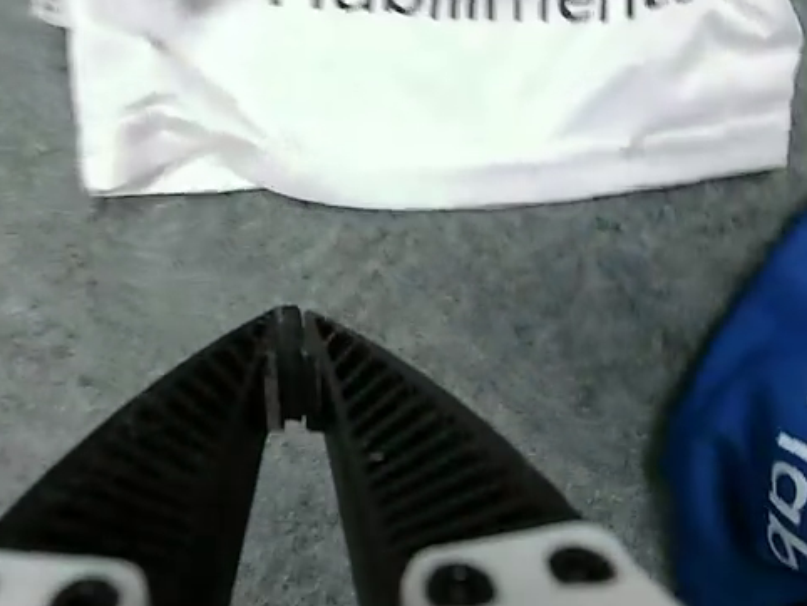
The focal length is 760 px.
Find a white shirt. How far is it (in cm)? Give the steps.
Pixel: (436, 64)
Endpoints: (54, 10), (794, 10)
Size in pixels = 794 - 54 = 740 px
Real size ≈ 22.6 cm
Depth = focal length * real size / size in pixels = 760 * 22.6 / 740 = 23.2 cm
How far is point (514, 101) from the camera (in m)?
0.24
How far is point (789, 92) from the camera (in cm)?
24.0
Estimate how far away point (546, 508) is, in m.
0.08
